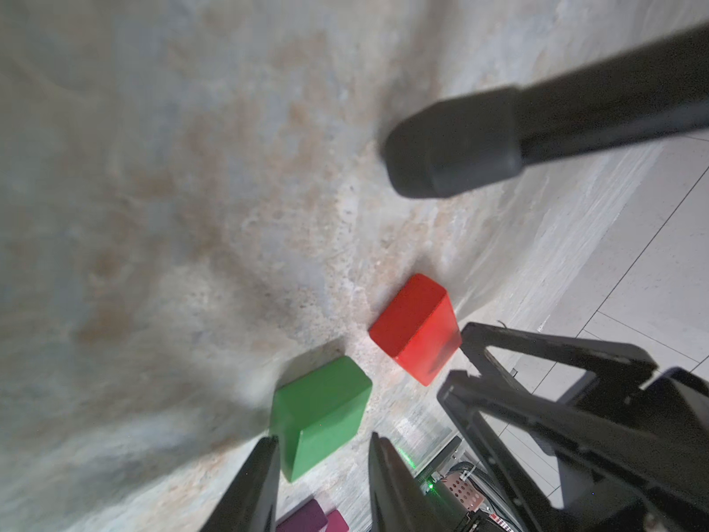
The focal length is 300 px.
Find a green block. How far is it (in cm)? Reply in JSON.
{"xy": [318, 407], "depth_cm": 8.9}
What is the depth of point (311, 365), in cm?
9.8
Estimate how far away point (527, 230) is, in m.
0.175
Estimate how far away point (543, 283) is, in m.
0.307
